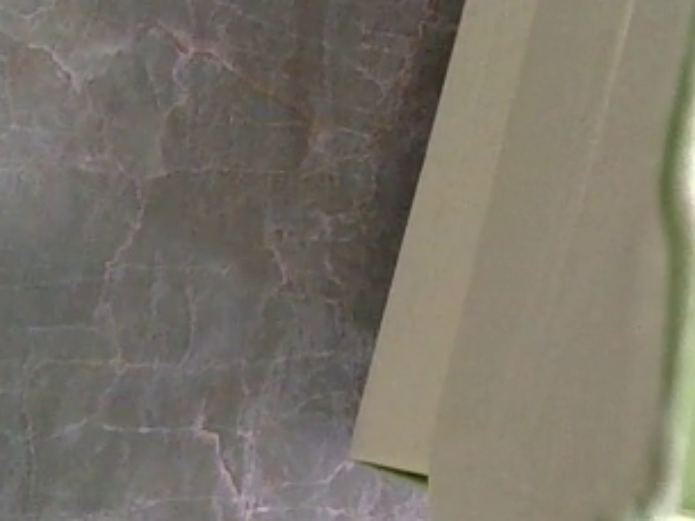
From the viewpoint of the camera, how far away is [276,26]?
0.221 meters

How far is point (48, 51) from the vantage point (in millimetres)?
204

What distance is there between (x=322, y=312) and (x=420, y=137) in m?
0.051

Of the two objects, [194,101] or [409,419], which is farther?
[194,101]

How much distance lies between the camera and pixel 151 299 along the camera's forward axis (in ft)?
0.686

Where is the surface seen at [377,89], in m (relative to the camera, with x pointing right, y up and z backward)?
(0.008, 0.042, -0.229)

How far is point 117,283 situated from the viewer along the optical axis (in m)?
0.207

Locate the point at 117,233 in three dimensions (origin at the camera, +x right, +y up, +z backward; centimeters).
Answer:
(-4.9, 0.6, -20.7)

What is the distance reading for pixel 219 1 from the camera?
0.216 meters

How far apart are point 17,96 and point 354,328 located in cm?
8.9

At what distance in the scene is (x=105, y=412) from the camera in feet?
0.673

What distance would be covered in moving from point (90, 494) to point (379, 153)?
0.105m

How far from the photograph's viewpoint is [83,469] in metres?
0.203

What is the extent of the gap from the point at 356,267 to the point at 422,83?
1.99 inches

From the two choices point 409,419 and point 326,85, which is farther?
point 326,85

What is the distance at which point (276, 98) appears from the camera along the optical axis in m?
0.220

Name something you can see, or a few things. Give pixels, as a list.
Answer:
- card (568, 312)
